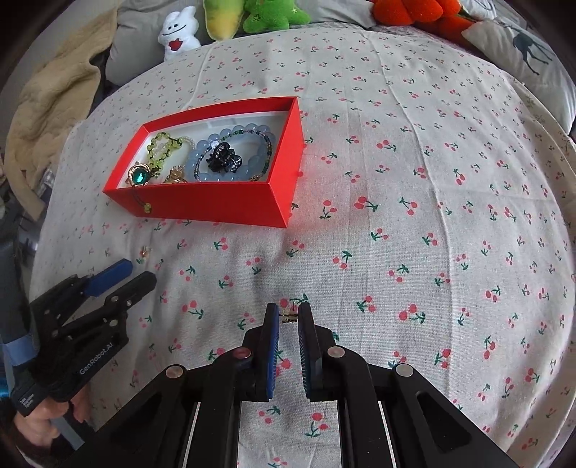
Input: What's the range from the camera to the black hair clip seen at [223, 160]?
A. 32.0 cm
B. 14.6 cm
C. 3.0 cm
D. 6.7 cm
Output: B
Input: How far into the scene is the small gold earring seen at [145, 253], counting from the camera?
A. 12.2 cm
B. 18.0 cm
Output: B
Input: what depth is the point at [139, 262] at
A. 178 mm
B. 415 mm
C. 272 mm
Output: A
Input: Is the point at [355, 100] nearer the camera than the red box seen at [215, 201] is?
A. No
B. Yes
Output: A
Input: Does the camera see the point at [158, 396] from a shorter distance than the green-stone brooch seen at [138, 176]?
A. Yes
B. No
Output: A
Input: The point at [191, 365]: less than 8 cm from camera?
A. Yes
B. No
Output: B
